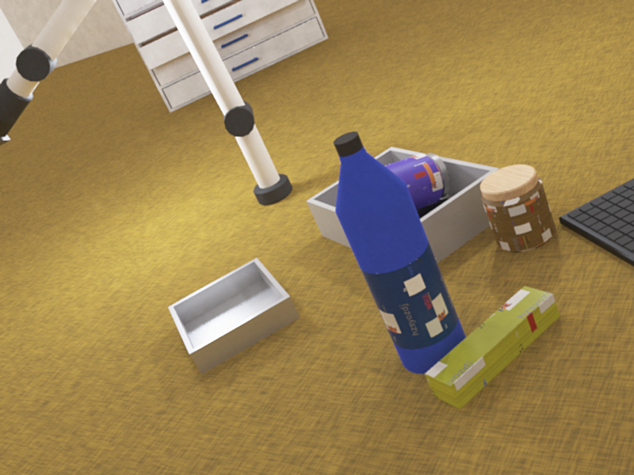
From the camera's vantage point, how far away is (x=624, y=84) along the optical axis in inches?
57.62

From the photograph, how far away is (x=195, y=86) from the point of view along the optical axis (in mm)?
2798

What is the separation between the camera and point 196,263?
5.044 ft

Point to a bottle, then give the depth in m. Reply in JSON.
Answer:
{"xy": [395, 257], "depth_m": 0.881}

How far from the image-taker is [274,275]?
1.357 m

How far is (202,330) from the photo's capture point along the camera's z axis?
128.0 centimetres

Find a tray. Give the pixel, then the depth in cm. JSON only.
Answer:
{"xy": [231, 309], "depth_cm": 130.2}

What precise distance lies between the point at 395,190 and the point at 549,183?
18.99 inches

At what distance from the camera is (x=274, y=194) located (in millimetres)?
1634

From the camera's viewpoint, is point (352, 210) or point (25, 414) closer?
point (352, 210)

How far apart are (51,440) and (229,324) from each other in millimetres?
320

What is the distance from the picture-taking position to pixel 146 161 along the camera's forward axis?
93.22 inches

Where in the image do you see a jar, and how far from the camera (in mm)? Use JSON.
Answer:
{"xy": [517, 208], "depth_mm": 1067}

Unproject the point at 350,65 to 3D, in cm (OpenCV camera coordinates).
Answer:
(10.4, -53.2, 238.3)

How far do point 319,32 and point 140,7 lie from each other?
2.099 feet

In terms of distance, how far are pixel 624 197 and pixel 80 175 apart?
1.897 meters

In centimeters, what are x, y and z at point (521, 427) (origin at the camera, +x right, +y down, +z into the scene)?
(21.6, 20.2, 81.9)

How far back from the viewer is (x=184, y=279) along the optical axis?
4.907 ft

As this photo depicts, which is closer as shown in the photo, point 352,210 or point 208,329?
point 352,210

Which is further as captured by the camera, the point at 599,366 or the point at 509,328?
the point at 509,328

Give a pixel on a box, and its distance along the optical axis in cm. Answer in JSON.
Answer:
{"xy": [492, 346], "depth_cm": 89.4}
